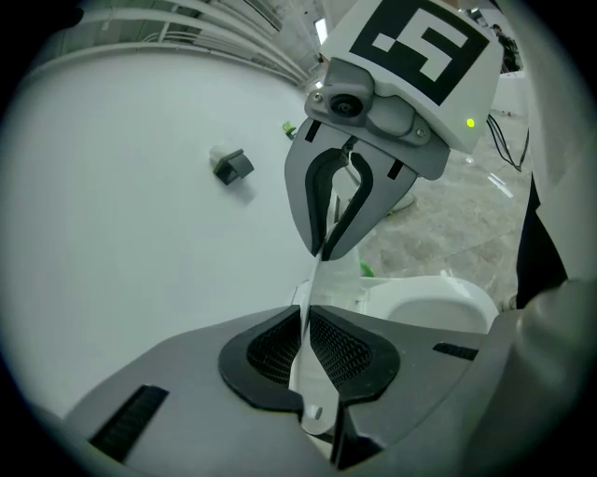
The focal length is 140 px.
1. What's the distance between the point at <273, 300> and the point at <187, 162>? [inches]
Around 32.1 inches, point to point.
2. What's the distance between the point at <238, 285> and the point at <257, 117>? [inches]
Around 57.2 inches, point to point.
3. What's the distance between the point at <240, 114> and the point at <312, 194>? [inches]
Around 54.4 inches, point to point.
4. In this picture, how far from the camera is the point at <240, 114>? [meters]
0.897 meters, roughly.
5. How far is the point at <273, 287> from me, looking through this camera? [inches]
Somewhere near 28.1 inches.
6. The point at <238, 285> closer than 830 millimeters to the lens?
Yes.
